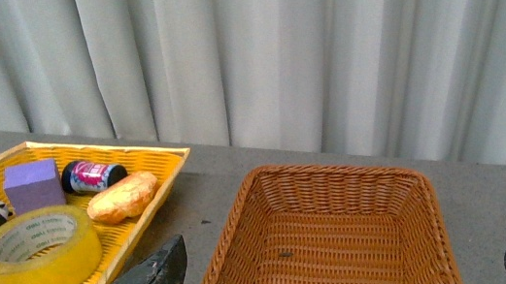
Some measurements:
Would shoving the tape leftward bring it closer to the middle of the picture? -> no
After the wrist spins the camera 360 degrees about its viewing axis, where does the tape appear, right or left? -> left
